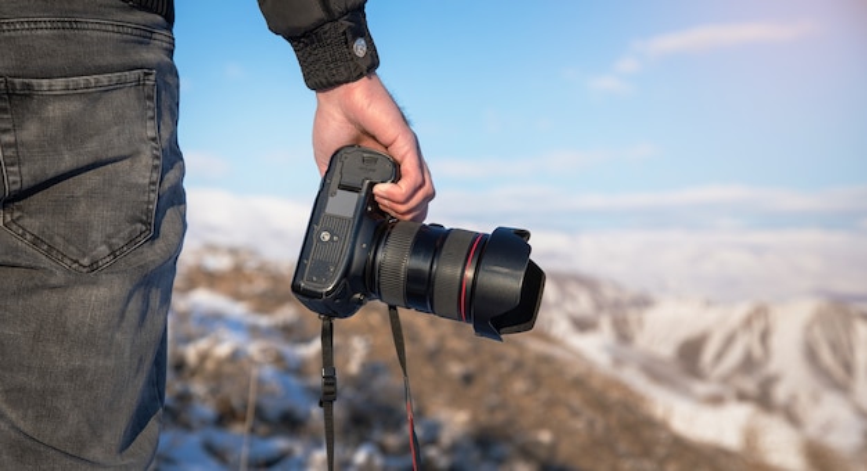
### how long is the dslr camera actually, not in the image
A ruler laid along the dslr camera would read about 22 centimeters.

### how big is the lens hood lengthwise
The maximum extent of the lens hood is roughly 10 centimeters.

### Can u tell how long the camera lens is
The maximum extent of the camera lens is roughly 15 centimeters.

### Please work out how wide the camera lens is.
The physical width of the camera lens comes out to 8 centimeters.

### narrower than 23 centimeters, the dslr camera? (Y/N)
Y

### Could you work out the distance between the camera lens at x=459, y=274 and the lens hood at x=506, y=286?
Measured point to point, the camera lens at x=459, y=274 and the lens hood at x=506, y=286 are 4 centimeters apart.

